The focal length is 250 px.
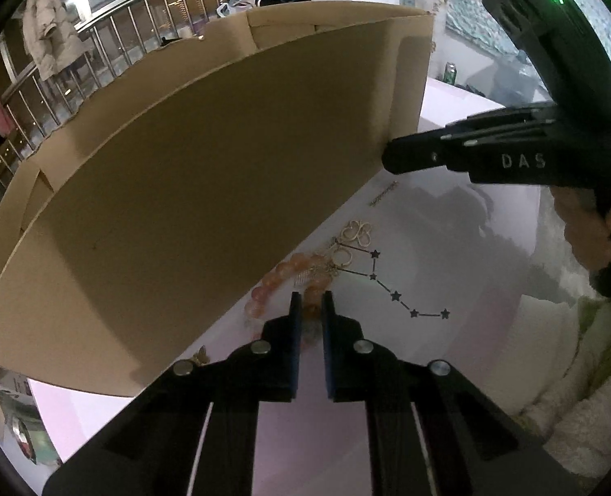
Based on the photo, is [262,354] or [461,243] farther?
[461,243]

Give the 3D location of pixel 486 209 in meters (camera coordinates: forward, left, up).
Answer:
(0.157, -0.141, 0.029)

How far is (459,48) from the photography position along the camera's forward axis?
86.8 centimetres

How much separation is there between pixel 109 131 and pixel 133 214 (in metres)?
0.200

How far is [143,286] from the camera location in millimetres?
83

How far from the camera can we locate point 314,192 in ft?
0.441

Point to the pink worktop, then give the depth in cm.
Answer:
[452,264], 14.1 cm

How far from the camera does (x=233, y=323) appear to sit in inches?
5.55

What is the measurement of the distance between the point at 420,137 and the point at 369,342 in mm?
132

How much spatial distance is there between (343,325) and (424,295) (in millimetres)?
71

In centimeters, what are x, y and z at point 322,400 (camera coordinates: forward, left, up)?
(11.4, -0.8, -8.1)

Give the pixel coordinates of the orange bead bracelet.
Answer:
(287,273)

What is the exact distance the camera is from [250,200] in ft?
0.332

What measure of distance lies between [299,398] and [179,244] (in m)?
0.097

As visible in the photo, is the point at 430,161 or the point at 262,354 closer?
the point at 262,354

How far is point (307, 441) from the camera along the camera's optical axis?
10.3 centimetres

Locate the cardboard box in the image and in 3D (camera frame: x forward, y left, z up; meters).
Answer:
[212, 191], at (0.084, 0.033, 0.020)

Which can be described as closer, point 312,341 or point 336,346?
point 336,346

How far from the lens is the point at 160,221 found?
0.074 meters

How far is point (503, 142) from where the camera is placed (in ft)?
0.263
